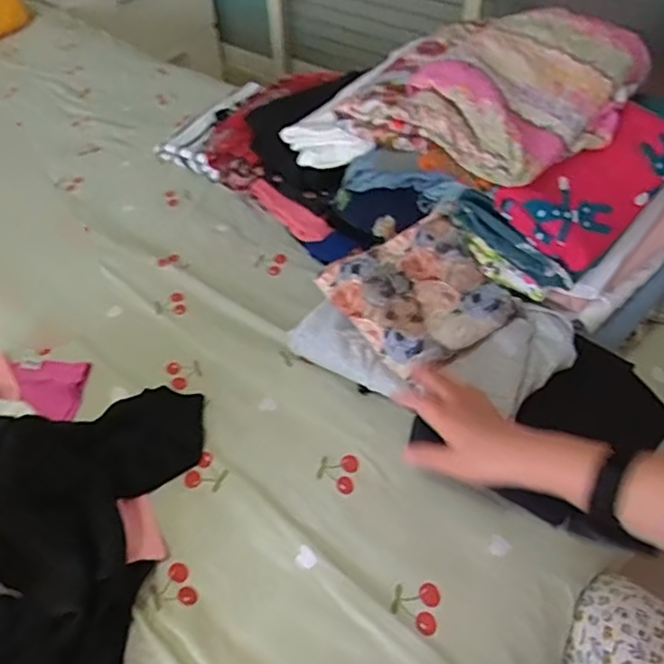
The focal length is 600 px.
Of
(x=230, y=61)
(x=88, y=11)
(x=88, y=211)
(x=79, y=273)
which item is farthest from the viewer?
(x=230, y=61)

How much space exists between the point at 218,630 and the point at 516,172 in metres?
0.52

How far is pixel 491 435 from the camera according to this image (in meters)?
0.53

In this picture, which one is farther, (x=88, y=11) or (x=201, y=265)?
(x=88, y=11)

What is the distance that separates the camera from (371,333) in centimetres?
68.5

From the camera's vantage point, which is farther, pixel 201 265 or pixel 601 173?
pixel 201 265

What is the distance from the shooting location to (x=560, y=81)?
677mm

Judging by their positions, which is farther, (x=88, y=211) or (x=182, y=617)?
(x=88, y=211)

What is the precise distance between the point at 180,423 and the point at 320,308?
8.41 inches

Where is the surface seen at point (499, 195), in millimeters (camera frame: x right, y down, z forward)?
(175, -142, 658)

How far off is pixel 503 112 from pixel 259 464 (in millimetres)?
436

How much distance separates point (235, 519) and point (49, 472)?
0.18m

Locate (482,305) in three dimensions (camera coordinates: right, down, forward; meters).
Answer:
(0.168, -0.028, 0.691)

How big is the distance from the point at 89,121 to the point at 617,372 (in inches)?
42.62

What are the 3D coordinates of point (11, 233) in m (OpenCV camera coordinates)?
(-0.508, -0.155, 0.942)

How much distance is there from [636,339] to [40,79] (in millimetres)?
1360

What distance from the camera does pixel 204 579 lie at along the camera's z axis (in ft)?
1.83

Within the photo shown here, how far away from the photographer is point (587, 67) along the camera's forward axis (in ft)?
2.28

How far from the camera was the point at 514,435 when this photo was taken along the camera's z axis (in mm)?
529

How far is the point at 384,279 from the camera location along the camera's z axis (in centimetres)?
70.3

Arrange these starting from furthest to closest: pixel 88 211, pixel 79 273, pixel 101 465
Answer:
pixel 88 211 → pixel 79 273 → pixel 101 465

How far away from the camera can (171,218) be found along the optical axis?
0.99 meters

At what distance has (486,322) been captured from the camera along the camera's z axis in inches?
27.13
